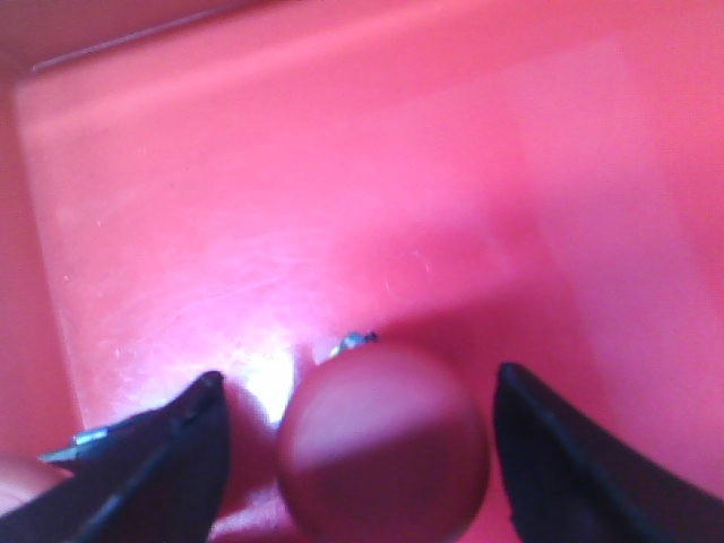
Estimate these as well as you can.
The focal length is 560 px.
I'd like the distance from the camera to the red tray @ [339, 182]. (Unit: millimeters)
180
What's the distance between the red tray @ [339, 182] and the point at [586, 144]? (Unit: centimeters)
7.9
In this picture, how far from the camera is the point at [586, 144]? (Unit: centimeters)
17.8
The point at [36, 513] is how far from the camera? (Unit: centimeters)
6.7
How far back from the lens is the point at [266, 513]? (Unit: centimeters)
16.5
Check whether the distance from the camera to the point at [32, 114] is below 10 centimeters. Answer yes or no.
no
